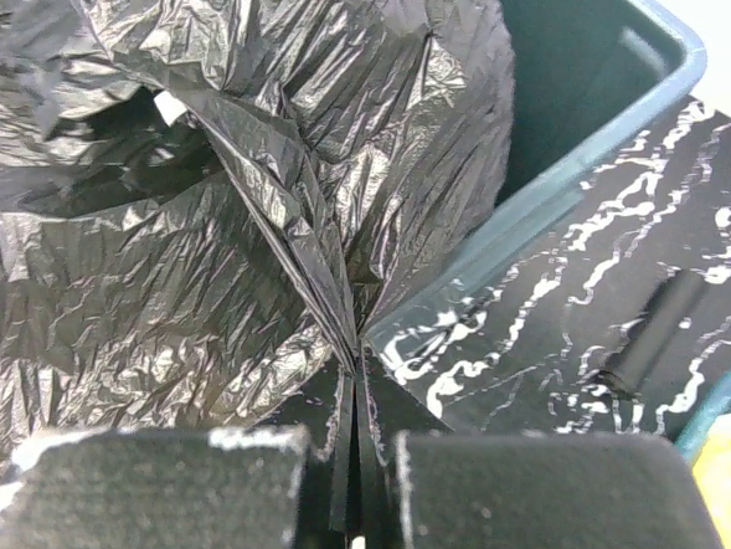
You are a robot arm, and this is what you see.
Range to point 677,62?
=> Around 233 mm
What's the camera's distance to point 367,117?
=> Around 149 mm
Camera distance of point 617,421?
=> Around 494 mm
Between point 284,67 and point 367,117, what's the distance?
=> Around 29 mm
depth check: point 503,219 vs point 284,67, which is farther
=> Point 503,219
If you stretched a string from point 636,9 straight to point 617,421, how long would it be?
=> Around 398 mm
